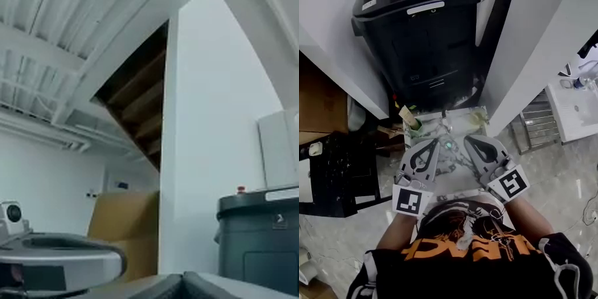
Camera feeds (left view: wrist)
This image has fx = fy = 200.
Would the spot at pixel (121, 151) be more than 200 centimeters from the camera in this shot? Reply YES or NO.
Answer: YES
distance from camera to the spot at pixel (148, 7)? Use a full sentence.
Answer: The spot at pixel (148, 7) appears at a camera distance of 132 centimeters.
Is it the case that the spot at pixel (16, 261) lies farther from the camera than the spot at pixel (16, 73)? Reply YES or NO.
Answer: NO
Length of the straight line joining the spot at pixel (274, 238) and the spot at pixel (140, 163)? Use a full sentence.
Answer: A string stretched from the spot at pixel (274, 238) to the spot at pixel (140, 163) would measure 383 centimeters.
